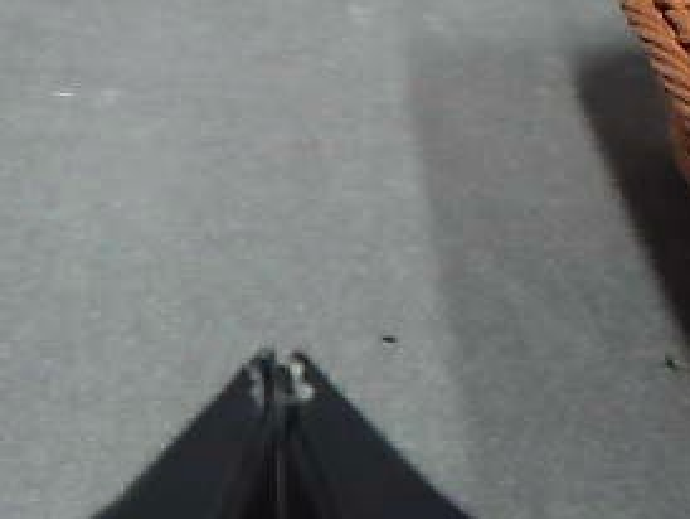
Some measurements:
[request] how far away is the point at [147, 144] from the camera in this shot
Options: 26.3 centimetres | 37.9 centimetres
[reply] 37.9 centimetres
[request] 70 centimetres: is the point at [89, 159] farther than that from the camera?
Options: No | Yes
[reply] No
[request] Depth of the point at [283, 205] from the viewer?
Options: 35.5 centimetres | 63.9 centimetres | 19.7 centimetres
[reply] 35.5 centimetres
